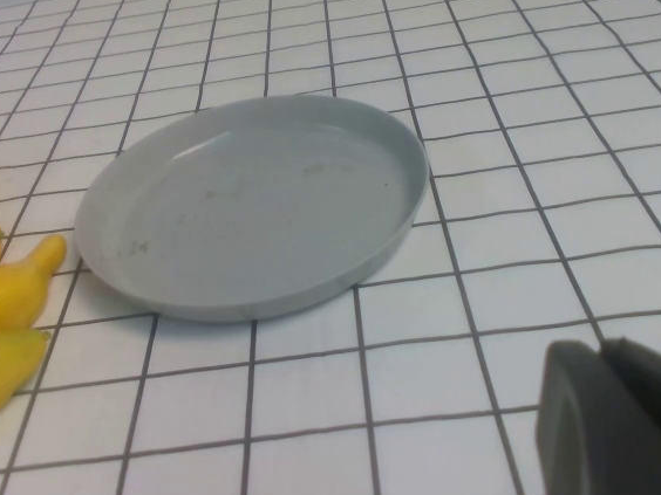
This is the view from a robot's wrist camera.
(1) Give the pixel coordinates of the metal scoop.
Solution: not in the image
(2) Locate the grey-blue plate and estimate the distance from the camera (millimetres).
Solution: (253, 203), 400 millimetres
